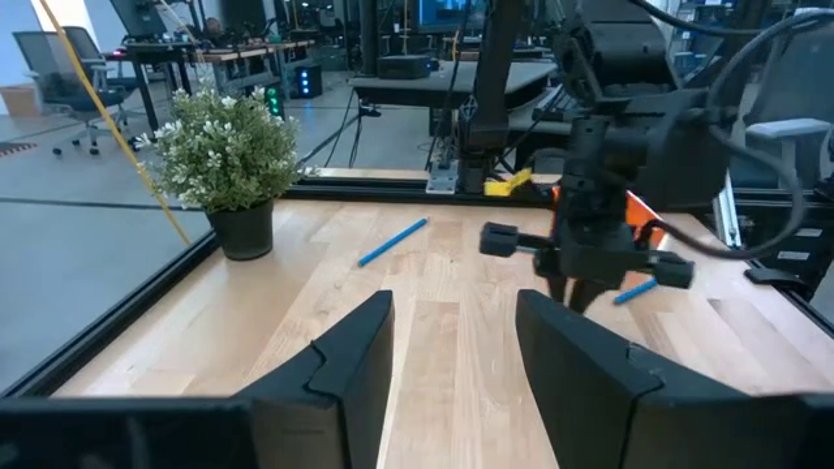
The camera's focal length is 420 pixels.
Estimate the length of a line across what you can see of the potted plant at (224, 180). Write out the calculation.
True size ≈ 19.2 cm
Edge pixels: (221, 246), (229, 96)
Apparent size = √((229 - 221)² + (246 - 96)²) = 150 px
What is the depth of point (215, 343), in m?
0.422
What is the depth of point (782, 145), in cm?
147.8
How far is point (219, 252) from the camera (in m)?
0.589
